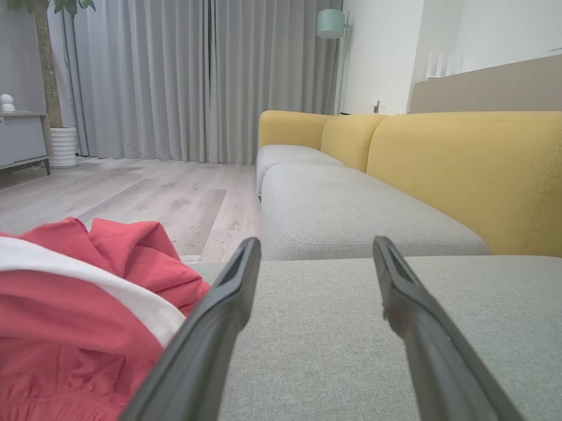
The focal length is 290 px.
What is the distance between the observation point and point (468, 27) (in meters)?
1.60

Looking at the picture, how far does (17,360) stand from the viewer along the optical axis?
17.6 centimetres

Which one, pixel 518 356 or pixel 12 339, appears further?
pixel 518 356

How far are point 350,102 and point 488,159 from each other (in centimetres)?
235.1

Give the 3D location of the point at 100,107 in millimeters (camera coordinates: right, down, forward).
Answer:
(-1937, -1113, 3315)

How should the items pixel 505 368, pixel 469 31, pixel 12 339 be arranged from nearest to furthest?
1. pixel 12 339
2. pixel 505 368
3. pixel 469 31

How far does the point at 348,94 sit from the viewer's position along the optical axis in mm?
2985

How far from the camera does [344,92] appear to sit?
10.210ft

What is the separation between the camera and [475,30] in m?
1.54

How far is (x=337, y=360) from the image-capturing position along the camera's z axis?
0.24 metres

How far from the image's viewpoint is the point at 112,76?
325.6 centimetres

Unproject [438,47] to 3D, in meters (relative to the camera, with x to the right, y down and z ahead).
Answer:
(0.973, -1.019, 1.685)

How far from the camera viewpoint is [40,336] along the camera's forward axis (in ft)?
0.53

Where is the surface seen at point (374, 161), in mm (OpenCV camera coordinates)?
(522, -276, 1556)

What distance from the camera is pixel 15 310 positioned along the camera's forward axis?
0.525 feet

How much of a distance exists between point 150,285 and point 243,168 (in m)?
3.19

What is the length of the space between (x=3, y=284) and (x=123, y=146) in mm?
3760

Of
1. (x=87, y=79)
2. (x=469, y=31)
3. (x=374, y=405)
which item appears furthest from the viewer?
(x=87, y=79)

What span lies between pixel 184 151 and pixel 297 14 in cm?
201.5

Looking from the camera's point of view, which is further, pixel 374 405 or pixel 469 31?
pixel 469 31

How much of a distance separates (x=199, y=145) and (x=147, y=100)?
708 millimetres

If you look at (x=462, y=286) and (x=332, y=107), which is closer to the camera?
(x=462, y=286)

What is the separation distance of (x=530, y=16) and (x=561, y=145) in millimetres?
1099
